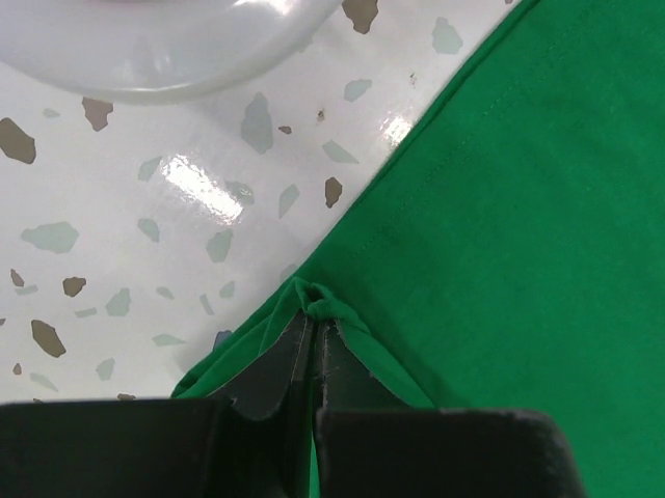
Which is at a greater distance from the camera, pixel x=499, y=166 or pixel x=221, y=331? pixel x=221, y=331
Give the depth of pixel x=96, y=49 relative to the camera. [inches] 5.9 in
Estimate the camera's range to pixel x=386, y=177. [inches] 6.5 in
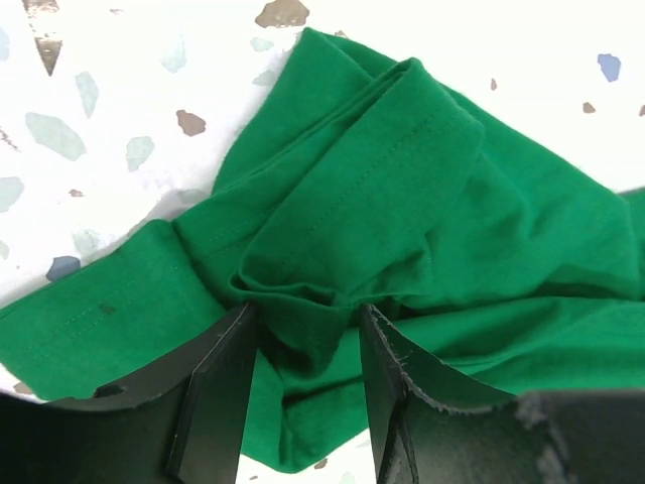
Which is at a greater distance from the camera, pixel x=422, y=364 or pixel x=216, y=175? pixel x=216, y=175
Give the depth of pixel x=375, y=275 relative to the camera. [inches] 6.2 in
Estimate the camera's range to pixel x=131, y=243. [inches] 6.0 in
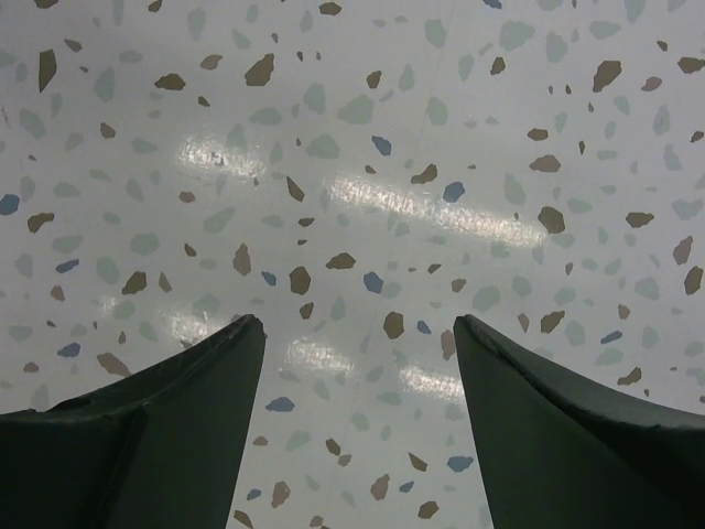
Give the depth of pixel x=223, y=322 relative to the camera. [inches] 11.6 in
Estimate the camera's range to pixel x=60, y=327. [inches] 11.5 in
